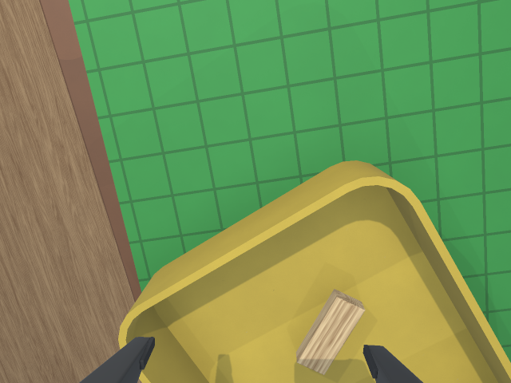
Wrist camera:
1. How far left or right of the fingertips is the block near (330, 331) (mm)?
Just about 55 millimeters right.
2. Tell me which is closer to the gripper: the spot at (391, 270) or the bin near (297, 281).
That would be the bin near (297, 281).
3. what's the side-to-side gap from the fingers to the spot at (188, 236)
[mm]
Roughly 59 millimeters left for the spot at (188, 236).
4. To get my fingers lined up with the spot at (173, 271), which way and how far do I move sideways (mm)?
About 64 millimeters left, I think.
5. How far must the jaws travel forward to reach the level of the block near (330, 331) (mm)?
125 millimeters or so.
